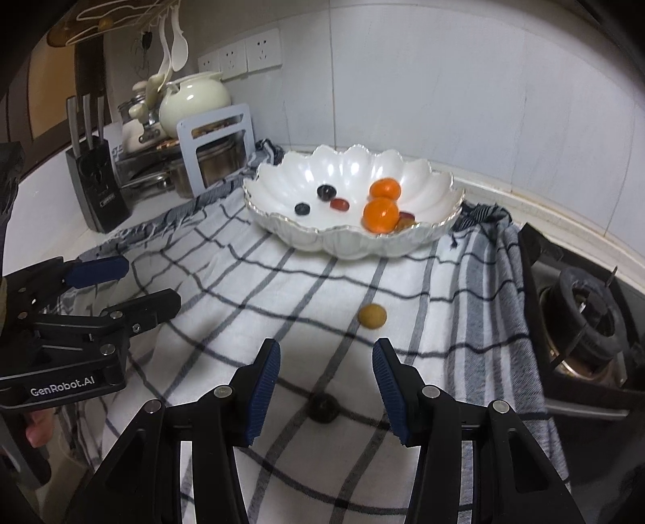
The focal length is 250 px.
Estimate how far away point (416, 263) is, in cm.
26.7
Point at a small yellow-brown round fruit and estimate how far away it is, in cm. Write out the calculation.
Position in the image: (372, 315)
Edge pixels: (359, 310), (385, 322)
Size in the image = √((385 − 359)² + (322 − 310)²) = 29 px
Real size ≈ 2.4 cm
Depth = focal length × real size ÷ size in the image = 250 × 2.4 ÷ 29 = 20.7 cm
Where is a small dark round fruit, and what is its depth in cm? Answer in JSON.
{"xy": [323, 407], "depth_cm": 14.9}
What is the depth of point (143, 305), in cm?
10.7
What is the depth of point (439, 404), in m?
0.07
